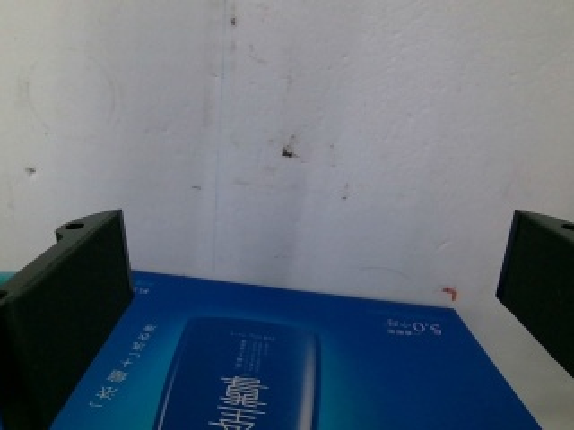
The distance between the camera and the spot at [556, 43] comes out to 21 cm.
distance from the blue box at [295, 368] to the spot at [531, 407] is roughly 21 cm
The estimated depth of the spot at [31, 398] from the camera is 6 cm.
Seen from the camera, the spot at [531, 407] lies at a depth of 27 cm.
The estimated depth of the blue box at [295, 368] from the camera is 17 cm.
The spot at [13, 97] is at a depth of 22 cm.
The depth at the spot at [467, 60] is 21 cm.
